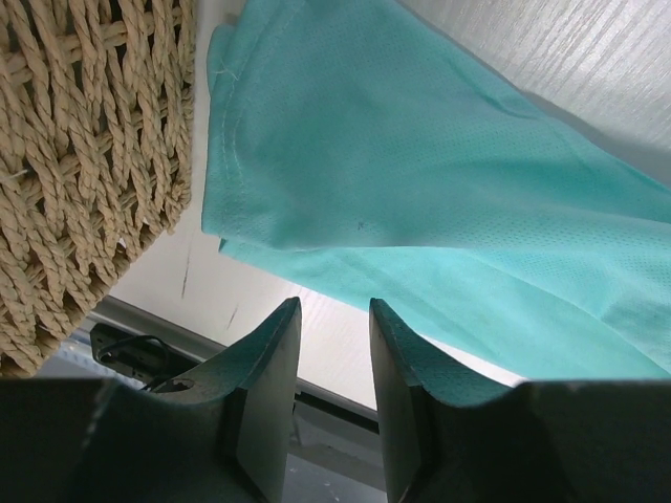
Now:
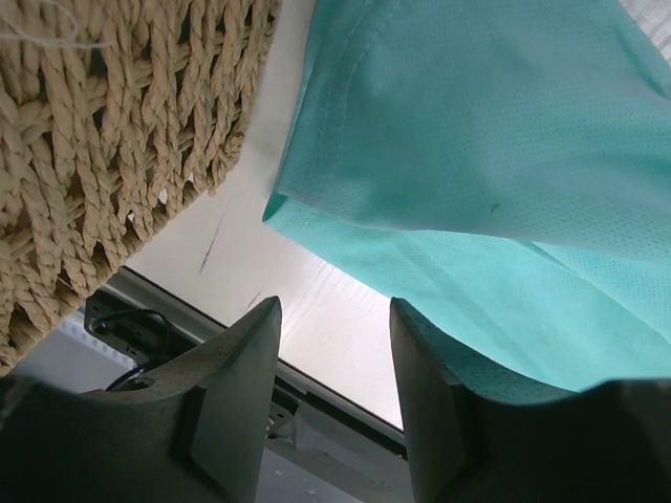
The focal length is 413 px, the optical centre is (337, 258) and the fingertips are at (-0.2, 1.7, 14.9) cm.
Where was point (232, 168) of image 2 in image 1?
[186, 207]
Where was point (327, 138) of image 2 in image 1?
[232, 186]
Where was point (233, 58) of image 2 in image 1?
[154, 128]
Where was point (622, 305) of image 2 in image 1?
[529, 282]
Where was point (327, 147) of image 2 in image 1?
[234, 192]
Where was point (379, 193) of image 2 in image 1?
[280, 223]
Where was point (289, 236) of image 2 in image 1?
[243, 261]
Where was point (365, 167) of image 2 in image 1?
[265, 204]
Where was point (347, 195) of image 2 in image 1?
[259, 228]
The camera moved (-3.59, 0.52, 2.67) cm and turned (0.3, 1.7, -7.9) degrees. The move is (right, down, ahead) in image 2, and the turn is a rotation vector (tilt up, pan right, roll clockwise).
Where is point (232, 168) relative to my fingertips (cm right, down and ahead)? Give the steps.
In image 1: (186, 207)
Lens distortion: small
With the camera's turn undone = (186, 207) rotated by (-0.3, -1.7, 7.9) degrees = (181, 187)
Parallax in x = 181 - 232 = -51 px
Pixels from centre = 181 - 337 = -156 px
Depth = (focal length × move right - pixels from centre × move ahead) / parallax = (413 × (-3.59) - (-156) × 2.67) / (-51) = (-1482.67 - (-416.52)) / (-51) = -1066.15 / (-51) = 20.9 cm
Right of the camera = (x - centre x) × depth / focal length = (232 - 337) × 20.9 / 413 = -5.3 cm
Down from the camera = (y - centre y) × depth / focal length = (168 - 258) × 20.9 / 413 = -4.6 cm
Offset = (right, down, depth) - fingertips = (-5.3, -4.6, 20.9) - (-0.2, 1.7, 14.9) = (-5.1, -6.3, 6.0) cm
Between the fingers? no
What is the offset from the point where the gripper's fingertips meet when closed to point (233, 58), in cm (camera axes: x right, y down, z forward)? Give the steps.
In image 1: (154, 128)
Lens distortion: small
With the camera's turn undone = (154, 128) rotated by (-0.3, -1.7, 7.9) degrees = (159, 104)
Parallax in x = 159 - 233 = -74 px
Pixels from centre = 159 - 337 = -178 px
Depth = (focal length × move right - pixels from centre × move ahead) / parallax = (413 × (-3.59) - (-178) × 2.67) / (-74) = (-1482.67 - (-475.26)) / (-74) = -1007.41 / (-74) = 13.6 cm
Right of the camera = (x - centre x) × depth / focal length = (233 - 337) × 13.6 / 413 = -3.4 cm
Down from the camera = (y - centre y) × depth / focal length = (58 - 258) × 13.6 / 413 = -6.6 cm
Offset = (right, down, depth) - fingertips = (-3.4, -6.6, 13.6) - (-0.2, 1.7, 14.9) = (-3.2, -8.3, -1.3) cm
Between the fingers? no
